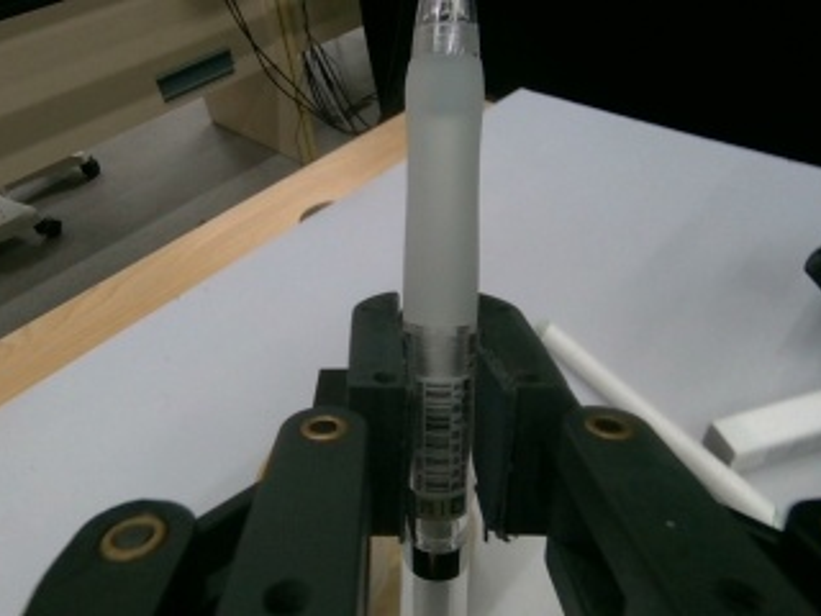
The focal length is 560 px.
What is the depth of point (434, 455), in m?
0.09
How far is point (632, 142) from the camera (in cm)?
46.7
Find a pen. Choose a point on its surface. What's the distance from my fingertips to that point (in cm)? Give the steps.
Where the fingertips would meet: pixel (420, 345), depth ≈ 11.4 cm
Pen: pixel (445, 83), depth ≈ 8.2 cm
Forward = object depth - fingertip depth = 8.2 - 11.4 = -3.2 cm
Right of the fingertips ≈ 0.1 cm
Down from the fingertips ≈ -4.1 cm
Total distance = sqrt(forward^2 + right^2 + down^2) = sqrt((-3.2)^2 + 0.1^2 + (-4.1)^2) = 5.2 cm
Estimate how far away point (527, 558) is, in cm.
23.8
